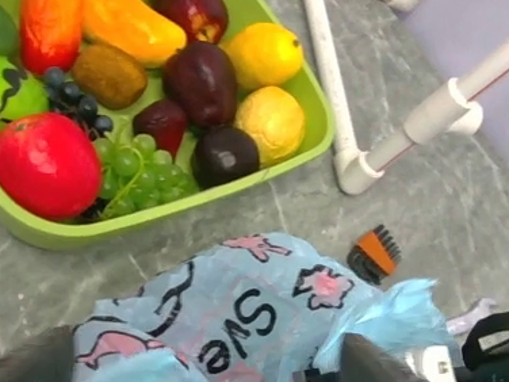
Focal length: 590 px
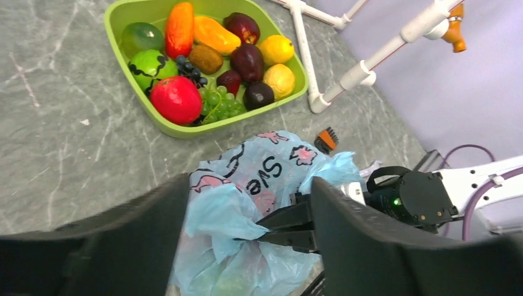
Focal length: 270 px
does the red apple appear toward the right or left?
left
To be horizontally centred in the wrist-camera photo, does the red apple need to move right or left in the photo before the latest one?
right
